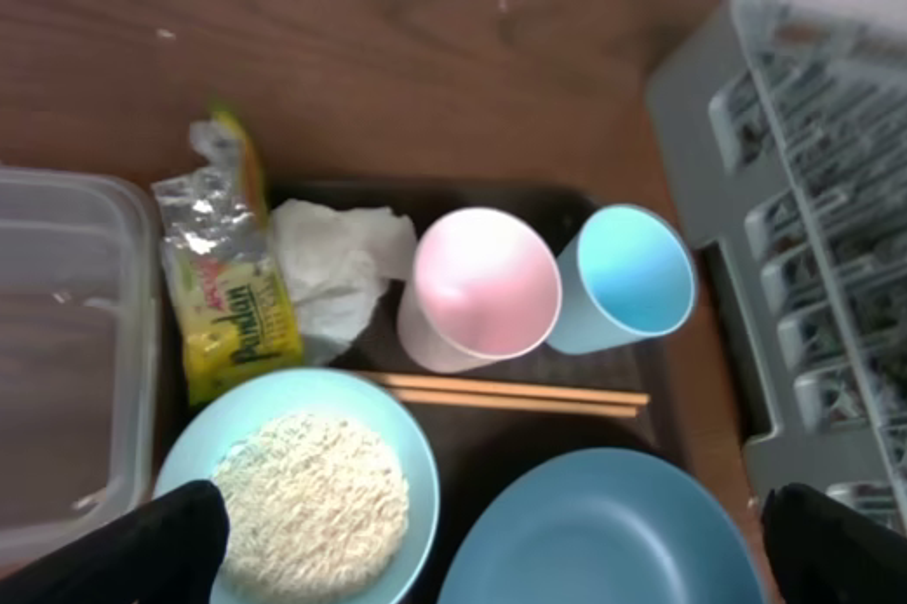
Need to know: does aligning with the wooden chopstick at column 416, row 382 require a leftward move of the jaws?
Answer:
yes
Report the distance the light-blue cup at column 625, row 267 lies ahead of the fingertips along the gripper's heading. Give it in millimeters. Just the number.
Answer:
254
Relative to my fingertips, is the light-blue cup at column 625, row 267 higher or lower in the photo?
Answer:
higher
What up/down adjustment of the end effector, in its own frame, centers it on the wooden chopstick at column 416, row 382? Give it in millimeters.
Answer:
down by 106
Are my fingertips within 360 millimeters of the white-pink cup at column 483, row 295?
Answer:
yes
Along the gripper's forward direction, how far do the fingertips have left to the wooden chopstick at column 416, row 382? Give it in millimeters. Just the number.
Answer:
204
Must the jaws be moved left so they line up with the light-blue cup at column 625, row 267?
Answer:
no
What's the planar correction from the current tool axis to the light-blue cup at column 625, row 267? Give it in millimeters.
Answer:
right by 77, down by 55
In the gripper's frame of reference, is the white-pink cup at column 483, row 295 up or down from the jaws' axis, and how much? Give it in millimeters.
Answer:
down by 60
